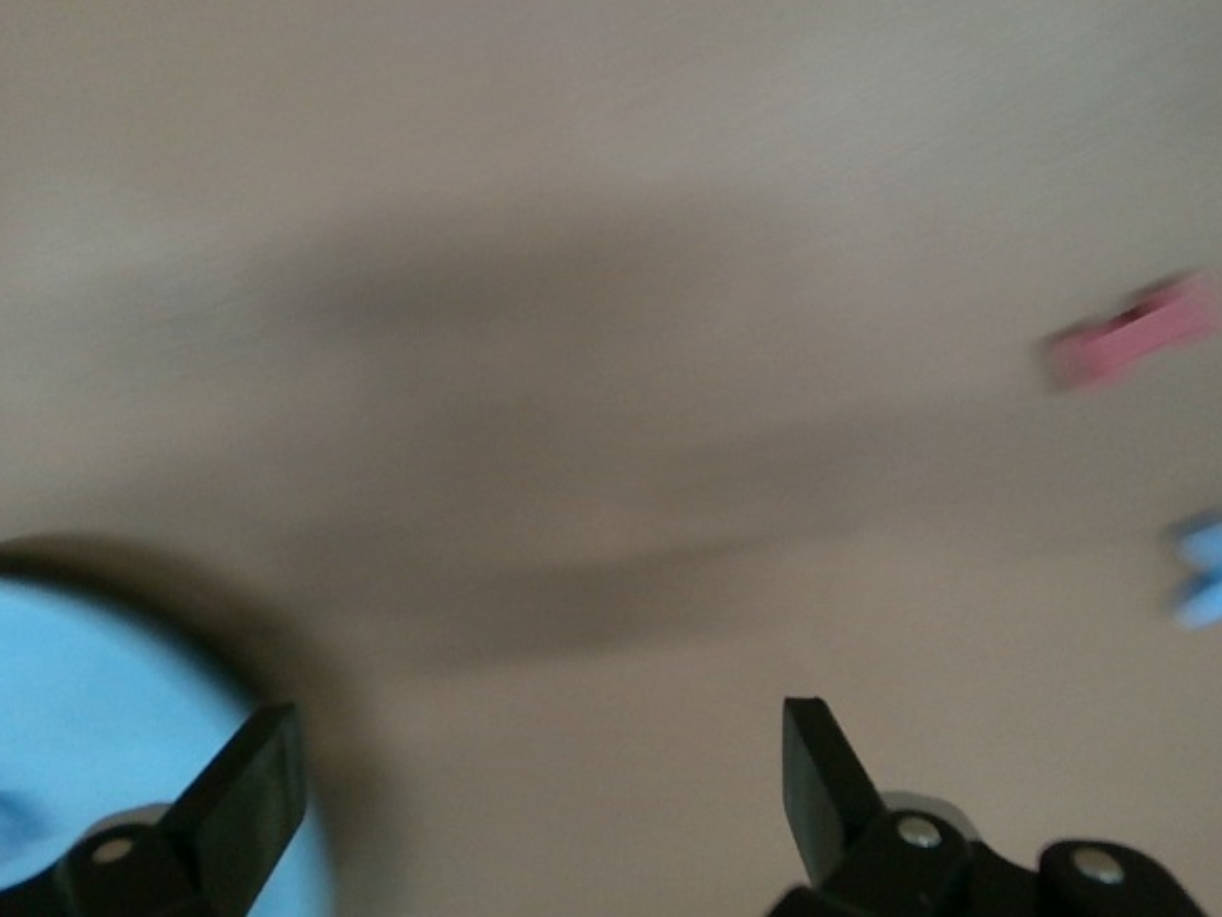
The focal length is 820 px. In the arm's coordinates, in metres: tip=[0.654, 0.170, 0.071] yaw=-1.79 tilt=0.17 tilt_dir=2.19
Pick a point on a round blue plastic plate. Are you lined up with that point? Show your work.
Round blue plastic plate: pixel (70, 716)
Where the gripper would land: (588, 562)
Offset right in the picture ≈ -0.165 m
Offset up in the picture ≈ -0.055 m
Picture right, in the arm's axes = (cos(yaw), sin(yaw)) = (cos(-1.79), sin(-1.79)) = (-0.217, -0.976)
Picture up, in the arm's axes = (-sin(yaw), cos(yaw)) = (0.976, -0.217)
Move = offset right × picture right + offset up × picture up = -0.165 × (-0.217, -0.976) + (-0.055) × (0.976, -0.217) = (-0.018, 0.173) m
Target = tip + move = (0.654, 0.170) + (-0.018, 0.173) = (0.636, 0.343) m
Distance to move = √((-0.018)² + 0.173²) = 0.174 m
Lined up (within 0.02 m)? 0.174 ≥ 0.02, so no
